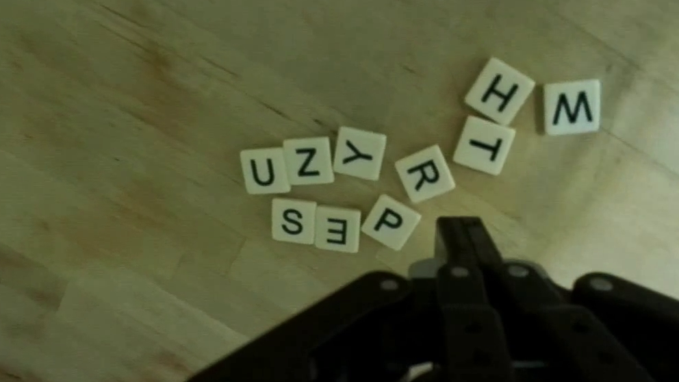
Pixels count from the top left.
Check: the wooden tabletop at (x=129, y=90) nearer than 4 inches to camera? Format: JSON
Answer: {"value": false}
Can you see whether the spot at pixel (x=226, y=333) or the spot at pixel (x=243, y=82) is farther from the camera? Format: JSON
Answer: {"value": "spot at pixel (x=226, y=333)"}
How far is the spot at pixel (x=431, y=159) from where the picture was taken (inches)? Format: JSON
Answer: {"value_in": 7.6}
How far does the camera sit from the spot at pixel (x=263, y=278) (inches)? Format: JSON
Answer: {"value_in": 9.0}
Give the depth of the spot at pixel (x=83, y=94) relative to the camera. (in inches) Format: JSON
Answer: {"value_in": 8.5}
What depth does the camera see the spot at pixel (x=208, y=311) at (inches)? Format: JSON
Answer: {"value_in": 9.4}
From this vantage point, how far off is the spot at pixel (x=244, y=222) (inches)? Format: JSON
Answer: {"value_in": 8.7}
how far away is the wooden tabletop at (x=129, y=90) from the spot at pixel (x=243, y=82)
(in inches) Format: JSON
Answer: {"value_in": 1.9}
